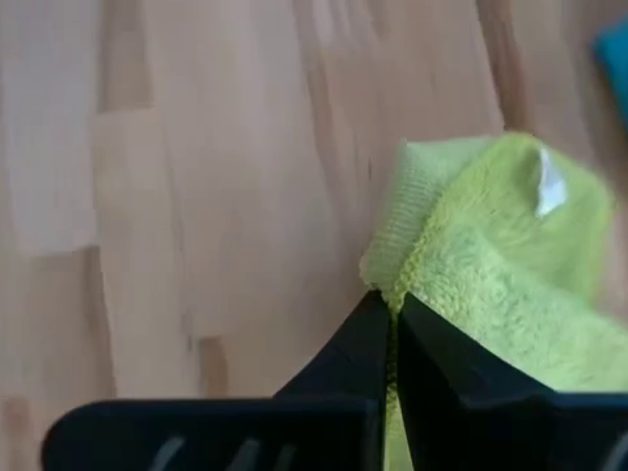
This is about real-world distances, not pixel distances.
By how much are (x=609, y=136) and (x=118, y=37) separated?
26.1cm

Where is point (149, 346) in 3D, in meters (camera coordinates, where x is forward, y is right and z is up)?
(0.217, -0.080, -0.055)

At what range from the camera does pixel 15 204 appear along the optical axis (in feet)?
0.758

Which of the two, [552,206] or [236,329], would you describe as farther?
[236,329]

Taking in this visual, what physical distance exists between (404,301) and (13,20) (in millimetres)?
266

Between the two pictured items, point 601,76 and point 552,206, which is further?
point 601,76

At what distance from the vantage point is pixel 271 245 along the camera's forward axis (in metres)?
0.216

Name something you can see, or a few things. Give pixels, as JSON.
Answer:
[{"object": "light green towel", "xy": [416, 283]}]

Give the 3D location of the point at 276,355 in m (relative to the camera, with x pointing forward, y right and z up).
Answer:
(0.210, -0.018, -0.059)

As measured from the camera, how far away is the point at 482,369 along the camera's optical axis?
0.209 feet

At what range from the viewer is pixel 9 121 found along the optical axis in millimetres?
236

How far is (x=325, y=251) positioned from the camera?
0.213m

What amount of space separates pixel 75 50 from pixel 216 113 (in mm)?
84

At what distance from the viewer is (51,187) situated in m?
0.230

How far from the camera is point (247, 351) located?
0.212m

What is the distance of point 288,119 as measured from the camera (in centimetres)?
22.1

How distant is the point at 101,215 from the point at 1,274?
0.191 ft

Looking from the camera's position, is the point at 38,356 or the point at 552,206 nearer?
the point at 552,206
